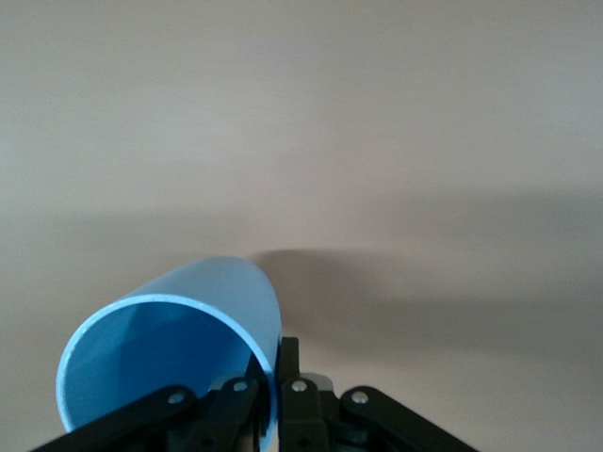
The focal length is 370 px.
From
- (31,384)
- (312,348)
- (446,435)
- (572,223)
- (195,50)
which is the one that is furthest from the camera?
(31,384)

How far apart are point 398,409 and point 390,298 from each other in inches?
5.43

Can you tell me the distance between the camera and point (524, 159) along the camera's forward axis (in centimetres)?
21.0

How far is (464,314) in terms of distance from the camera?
0.232 m

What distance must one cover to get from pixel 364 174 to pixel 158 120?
0.144 metres

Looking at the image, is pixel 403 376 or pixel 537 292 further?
pixel 403 376

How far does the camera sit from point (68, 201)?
27.2 cm

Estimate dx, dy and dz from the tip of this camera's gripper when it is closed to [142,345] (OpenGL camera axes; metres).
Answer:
(-0.066, 0.003, -0.009)

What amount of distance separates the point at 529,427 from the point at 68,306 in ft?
1.139

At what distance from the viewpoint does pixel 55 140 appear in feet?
0.870

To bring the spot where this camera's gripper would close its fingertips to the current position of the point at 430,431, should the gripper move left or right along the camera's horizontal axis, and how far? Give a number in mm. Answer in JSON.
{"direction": "right", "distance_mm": 44}

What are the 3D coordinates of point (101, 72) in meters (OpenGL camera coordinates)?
(-0.140, 0.107, -0.249)

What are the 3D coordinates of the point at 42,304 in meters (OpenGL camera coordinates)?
(-0.212, -0.063, -0.293)

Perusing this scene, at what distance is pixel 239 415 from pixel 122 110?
0.229 meters

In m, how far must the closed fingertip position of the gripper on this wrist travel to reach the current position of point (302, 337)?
0.095

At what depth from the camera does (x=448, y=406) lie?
0.804 ft

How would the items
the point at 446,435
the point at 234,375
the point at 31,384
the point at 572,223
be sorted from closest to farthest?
the point at 446,435
the point at 234,375
the point at 572,223
the point at 31,384

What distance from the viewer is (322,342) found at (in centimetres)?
25.4

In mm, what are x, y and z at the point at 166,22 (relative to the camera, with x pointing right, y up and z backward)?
(-89, 133, -234)

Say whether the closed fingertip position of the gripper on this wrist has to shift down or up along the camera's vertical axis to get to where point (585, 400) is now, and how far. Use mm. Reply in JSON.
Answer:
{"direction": "down", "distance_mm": 49}

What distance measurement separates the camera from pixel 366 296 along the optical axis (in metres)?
0.242

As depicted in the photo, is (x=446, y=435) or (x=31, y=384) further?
(x=31, y=384)

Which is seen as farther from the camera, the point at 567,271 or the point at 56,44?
the point at 56,44

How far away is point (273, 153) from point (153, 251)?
0.380 ft

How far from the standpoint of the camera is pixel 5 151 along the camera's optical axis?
0.275 m

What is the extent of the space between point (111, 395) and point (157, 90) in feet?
0.618

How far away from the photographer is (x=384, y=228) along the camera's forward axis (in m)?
0.232
